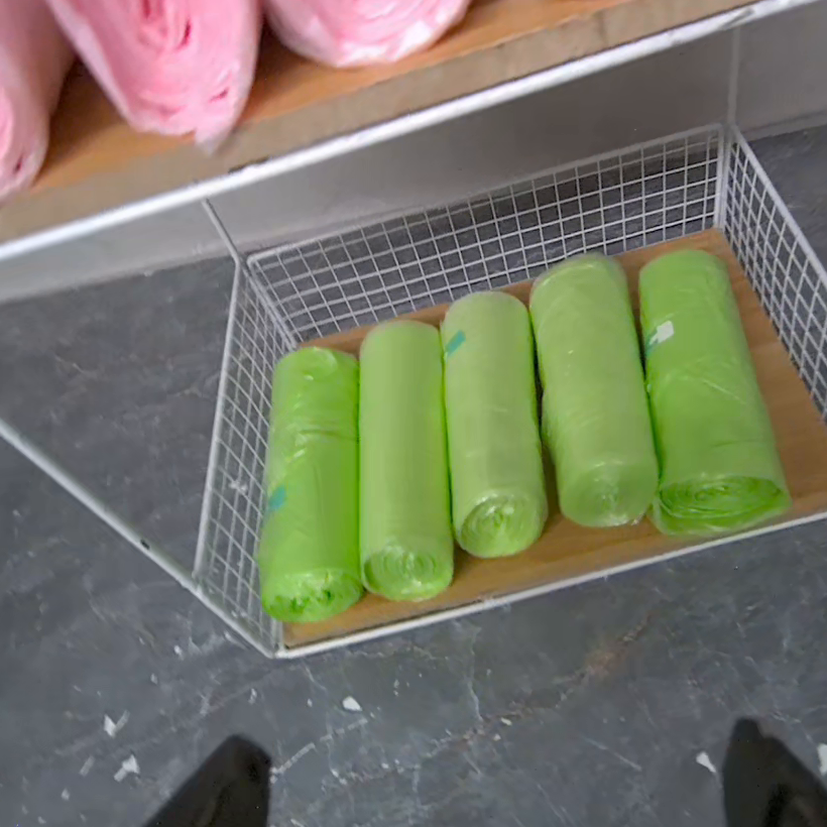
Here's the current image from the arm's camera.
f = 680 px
<question>Sweeping sideways from the photo's centre, which direction gets you to the light green plastic roll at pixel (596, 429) before you hit the edge, right or left?
A: right
B: left</question>
<answer>A</answer>
<question>Before grasping, the arm should get the light green plastic roll into the image centre. Should the camera yaw left or right?
A: right
B: left</question>
<answer>A</answer>
